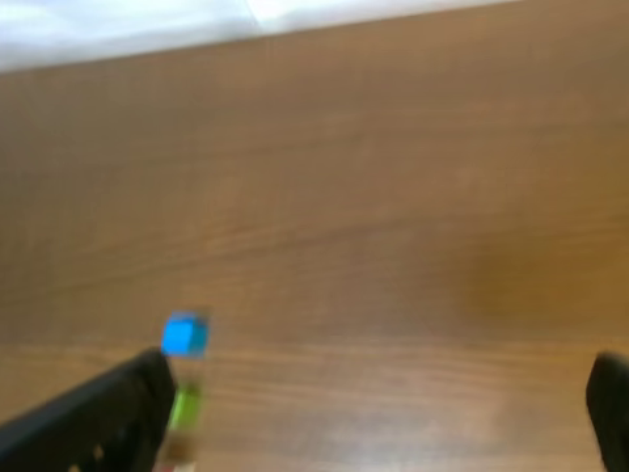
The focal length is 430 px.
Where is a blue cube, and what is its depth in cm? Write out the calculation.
Pixel: (184, 333)
Opposite edges: (163, 334), (207, 334)
Size in the image = 207 - 163 = 44 px
Physical size ≈ 3.7 cm
Distance from the camera = focal length * physical size / size in the image = 430 * 3.7 / 44 = 36.2 cm
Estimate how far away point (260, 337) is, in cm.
38.5
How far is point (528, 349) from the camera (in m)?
0.343
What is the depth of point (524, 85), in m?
0.430
